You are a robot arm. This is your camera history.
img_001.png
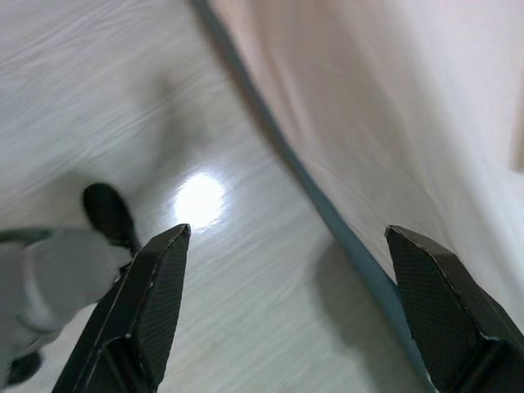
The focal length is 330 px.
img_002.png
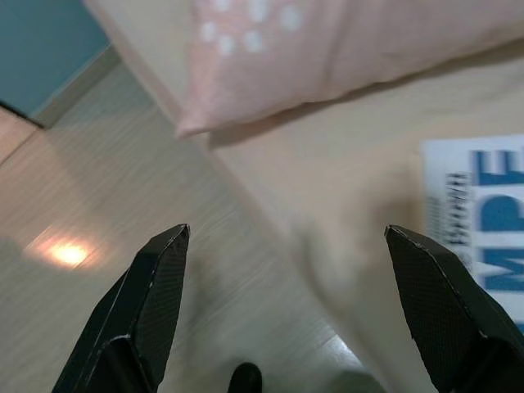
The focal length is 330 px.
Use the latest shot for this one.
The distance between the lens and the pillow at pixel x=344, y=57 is 25.5 cm.
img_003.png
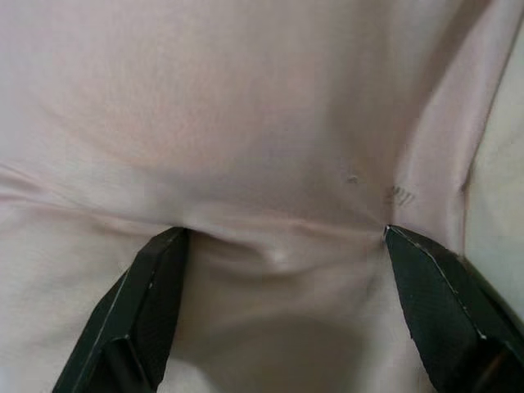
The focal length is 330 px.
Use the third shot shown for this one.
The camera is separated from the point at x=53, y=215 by 9.9 cm.
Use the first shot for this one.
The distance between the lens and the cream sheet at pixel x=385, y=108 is 25.4 cm.
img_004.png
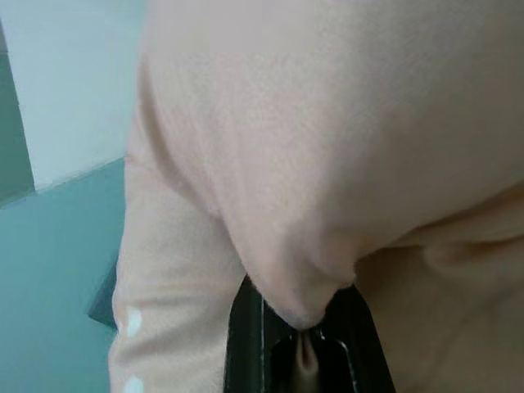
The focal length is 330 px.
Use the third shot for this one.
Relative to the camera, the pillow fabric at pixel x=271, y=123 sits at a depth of 7.3 cm.
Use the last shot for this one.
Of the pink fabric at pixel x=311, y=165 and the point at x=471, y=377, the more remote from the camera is the point at x=471, y=377.
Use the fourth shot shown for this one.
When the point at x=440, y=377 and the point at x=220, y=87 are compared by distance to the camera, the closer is the point at x=220, y=87.
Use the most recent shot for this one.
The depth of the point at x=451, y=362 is 9.1 cm.
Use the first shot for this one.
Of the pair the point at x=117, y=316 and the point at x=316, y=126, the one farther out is the point at x=316, y=126.
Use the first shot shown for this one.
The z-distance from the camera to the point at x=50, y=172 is 56.3 cm.
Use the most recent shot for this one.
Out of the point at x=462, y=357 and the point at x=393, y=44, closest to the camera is the point at x=393, y=44.
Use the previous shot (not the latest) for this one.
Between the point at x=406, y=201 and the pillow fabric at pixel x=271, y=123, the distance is 5.5 cm.
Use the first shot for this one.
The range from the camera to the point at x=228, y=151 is 63.9 cm.
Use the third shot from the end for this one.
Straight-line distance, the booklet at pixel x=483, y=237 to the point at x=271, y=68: 18.4 cm.
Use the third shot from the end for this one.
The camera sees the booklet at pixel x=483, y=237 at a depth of 18.3 cm.
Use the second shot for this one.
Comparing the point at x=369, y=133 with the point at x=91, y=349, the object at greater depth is the point at x=369, y=133.
